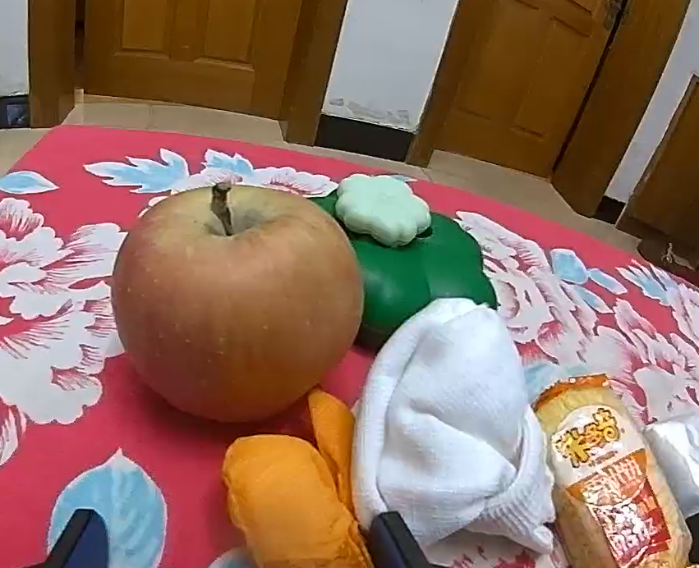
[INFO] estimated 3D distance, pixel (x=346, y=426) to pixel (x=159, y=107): 1904mm
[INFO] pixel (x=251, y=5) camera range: 1598mm
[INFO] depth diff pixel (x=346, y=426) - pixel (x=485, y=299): -76mm
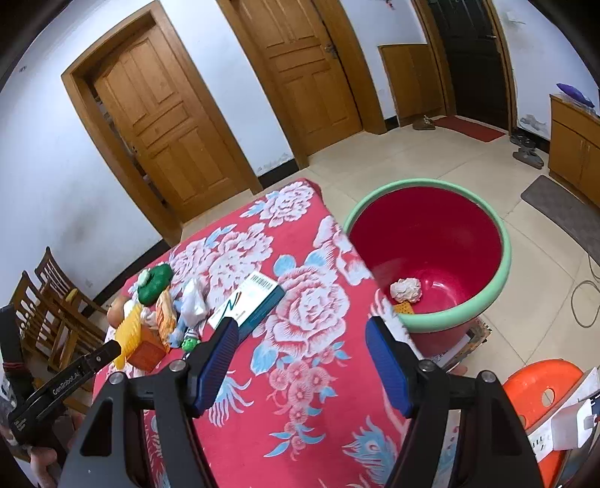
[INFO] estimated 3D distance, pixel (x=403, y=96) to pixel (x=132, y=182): 2602mm
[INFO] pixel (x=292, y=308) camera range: 250mm
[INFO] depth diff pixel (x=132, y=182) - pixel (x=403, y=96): -260mm
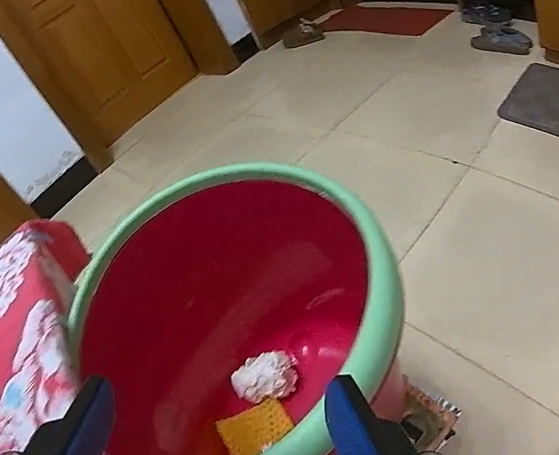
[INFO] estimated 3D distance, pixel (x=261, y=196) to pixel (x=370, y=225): 114mm
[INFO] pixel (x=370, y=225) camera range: 224mm
